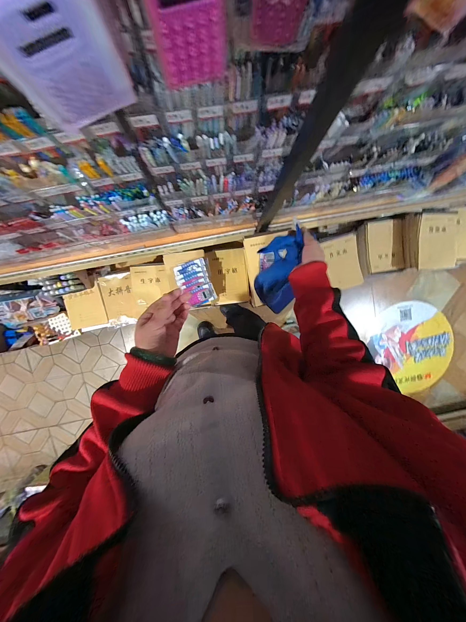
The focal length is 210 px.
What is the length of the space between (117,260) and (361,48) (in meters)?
1.05

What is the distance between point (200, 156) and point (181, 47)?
1.129 ft

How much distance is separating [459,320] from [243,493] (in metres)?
1.82

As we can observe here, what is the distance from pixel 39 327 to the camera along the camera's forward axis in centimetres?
106.2

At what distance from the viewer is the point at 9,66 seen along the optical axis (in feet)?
0.56

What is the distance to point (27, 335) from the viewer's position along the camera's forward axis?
46.27 inches

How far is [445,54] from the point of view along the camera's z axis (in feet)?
1.40

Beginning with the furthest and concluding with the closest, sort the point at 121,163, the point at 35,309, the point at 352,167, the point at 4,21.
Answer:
the point at 35,309 > the point at 352,167 > the point at 121,163 > the point at 4,21

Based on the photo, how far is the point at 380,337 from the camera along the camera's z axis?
4.386 feet

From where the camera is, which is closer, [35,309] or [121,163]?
[121,163]

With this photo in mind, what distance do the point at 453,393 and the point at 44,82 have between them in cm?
203.1

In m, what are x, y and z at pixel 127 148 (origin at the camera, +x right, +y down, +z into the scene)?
(-0.243, -0.374, 0.493)

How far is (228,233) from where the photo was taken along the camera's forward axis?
0.84 m

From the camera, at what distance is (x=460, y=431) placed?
1176 millimetres

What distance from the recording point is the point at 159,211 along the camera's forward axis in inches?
26.89

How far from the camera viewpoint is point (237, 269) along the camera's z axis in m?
1.00

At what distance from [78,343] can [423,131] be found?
1.73 metres

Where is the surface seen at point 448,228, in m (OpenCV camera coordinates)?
(0.967, -0.370, 0.959)

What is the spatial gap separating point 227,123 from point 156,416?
608 mm

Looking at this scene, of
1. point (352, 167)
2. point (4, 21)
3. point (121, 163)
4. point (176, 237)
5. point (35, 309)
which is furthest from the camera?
point (35, 309)

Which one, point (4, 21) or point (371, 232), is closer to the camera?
point (4, 21)

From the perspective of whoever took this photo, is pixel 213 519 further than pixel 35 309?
No

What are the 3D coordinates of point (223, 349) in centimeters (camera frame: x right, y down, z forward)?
(-1.7, 6.6, 36.4)
